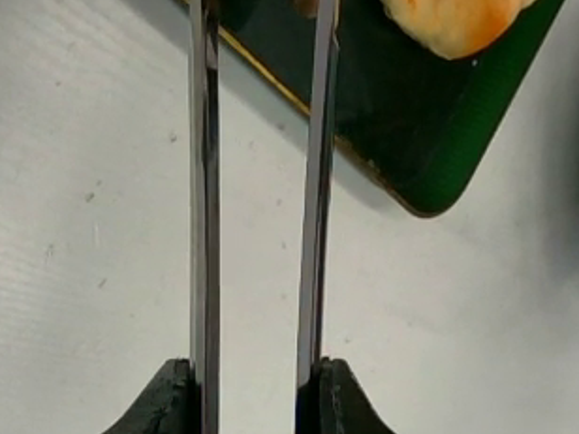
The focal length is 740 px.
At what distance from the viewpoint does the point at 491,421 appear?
499 mm

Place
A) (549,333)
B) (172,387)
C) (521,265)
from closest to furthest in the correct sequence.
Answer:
1. (172,387)
2. (521,265)
3. (549,333)

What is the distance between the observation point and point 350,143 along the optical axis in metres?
0.308

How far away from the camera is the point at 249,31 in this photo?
0.263 m

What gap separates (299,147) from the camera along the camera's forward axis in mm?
301

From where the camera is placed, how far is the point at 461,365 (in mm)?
445

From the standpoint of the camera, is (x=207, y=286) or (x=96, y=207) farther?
(x=207, y=286)

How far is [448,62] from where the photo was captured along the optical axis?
34.6 centimetres

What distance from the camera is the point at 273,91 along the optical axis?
283 mm

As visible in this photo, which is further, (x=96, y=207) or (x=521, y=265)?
(x=521, y=265)

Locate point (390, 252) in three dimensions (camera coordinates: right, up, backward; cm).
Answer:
(5.0, -1.8, -36.3)

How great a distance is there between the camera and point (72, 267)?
9.63 inches

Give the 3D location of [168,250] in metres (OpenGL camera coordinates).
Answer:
(-0.044, -0.013, -0.270)

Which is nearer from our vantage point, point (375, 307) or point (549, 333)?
point (375, 307)

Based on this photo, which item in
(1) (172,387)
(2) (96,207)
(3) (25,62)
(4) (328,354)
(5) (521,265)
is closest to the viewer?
(1) (172,387)

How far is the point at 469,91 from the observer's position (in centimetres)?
36.1

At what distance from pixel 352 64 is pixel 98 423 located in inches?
6.78

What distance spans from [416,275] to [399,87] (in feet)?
0.349

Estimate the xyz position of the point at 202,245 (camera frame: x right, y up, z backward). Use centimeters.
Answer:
(-3.3, -1.1, -27.9)

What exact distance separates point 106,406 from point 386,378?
0.566 ft

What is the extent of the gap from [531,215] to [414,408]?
140 mm

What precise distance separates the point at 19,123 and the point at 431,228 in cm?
22.6

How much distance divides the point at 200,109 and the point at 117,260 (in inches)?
2.36
